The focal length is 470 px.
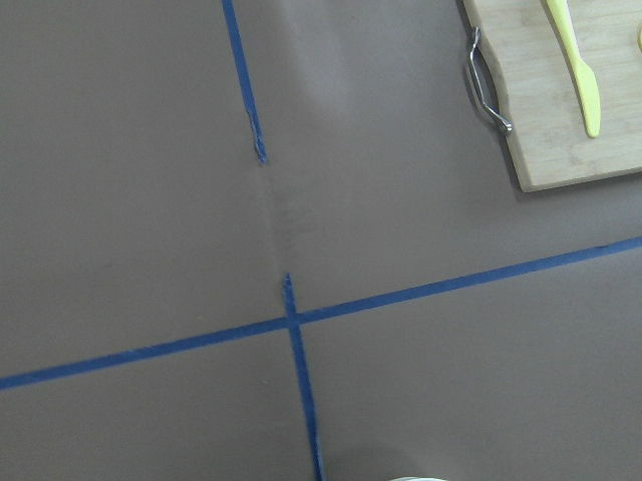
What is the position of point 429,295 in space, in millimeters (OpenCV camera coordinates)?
(97, 46, 417)

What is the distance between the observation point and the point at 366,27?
46.7cm

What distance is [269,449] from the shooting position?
0.378 metres

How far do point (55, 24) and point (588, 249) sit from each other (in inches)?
21.40

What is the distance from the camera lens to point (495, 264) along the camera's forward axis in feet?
1.407

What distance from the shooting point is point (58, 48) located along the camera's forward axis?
43.0cm

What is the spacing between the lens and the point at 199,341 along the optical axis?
390 mm

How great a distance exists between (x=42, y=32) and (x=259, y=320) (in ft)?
1.099

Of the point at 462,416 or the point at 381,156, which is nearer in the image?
the point at 462,416

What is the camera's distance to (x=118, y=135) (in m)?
0.418

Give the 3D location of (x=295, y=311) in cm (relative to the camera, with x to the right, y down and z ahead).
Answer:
(-2.2, 5.9, 40.3)

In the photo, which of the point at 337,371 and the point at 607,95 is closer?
the point at 337,371

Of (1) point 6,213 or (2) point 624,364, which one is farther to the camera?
(2) point 624,364

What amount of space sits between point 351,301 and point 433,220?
10.8 centimetres

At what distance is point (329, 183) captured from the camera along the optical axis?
42.9 cm

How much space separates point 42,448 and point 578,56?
0.595 meters

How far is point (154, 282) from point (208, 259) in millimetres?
48

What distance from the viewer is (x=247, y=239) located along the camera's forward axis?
0.411 metres

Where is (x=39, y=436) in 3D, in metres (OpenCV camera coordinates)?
(-0.221, 0.152, 0.364)

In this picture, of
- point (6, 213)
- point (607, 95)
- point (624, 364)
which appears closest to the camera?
point (6, 213)

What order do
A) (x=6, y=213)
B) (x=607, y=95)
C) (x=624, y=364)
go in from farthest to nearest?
1. (x=607, y=95)
2. (x=624, y=364)
3. (x=6, y=213)

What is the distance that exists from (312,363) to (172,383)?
0.381 ft

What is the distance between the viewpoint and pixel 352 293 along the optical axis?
0.411m
